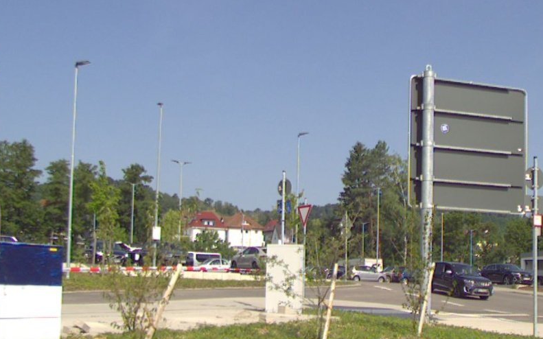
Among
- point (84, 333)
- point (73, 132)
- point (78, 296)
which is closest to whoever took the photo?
point (84, 333)

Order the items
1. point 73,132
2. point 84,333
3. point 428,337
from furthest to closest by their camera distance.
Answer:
point 73,132 → point 428,337 → point 84,333

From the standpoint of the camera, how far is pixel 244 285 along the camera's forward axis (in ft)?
102

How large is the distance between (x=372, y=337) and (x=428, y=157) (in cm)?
628

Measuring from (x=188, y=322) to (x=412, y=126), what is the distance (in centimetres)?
721

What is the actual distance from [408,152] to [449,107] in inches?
56.7

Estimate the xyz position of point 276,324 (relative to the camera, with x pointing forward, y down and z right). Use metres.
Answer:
(10.82, 2.41, 0.09)

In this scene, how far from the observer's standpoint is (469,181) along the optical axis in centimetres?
1573

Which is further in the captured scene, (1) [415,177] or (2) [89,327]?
(1) [415,177]

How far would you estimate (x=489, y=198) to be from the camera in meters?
15.8

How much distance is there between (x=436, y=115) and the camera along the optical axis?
15.7 meters

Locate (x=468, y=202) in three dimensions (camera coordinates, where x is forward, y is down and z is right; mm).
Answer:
(15621, 742, 4587)

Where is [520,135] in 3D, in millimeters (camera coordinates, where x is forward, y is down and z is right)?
(16209, -771, 5956)

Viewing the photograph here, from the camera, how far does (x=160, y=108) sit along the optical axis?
35.0 metres

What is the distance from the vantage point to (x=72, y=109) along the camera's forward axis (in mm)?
26613

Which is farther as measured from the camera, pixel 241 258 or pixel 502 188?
pixel 241 258

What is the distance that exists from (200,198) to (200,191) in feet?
0.34

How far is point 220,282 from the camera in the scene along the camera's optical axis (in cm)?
3078

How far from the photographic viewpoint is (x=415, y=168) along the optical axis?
1547 centimetres

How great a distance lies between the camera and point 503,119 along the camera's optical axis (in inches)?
637

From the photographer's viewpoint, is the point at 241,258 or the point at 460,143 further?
the point at 241,258

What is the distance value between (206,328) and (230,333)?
0.68m

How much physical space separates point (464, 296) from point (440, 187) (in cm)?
1812
